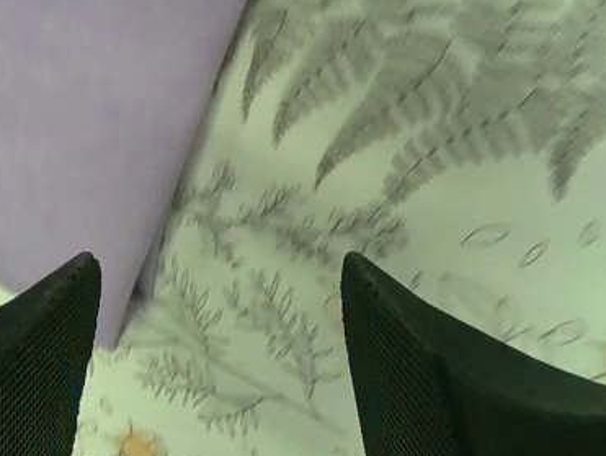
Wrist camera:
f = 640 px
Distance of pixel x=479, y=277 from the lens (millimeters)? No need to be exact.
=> approx. 193 mm
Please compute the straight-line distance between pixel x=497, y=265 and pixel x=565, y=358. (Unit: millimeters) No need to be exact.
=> approx. 32 mm
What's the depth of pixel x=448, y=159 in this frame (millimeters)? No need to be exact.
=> approx. 187 mm
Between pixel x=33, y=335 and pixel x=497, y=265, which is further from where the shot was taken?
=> pixel x=497, y=265
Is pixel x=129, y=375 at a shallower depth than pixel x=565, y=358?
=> no
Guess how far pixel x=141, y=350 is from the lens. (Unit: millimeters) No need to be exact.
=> approx. 230 mm
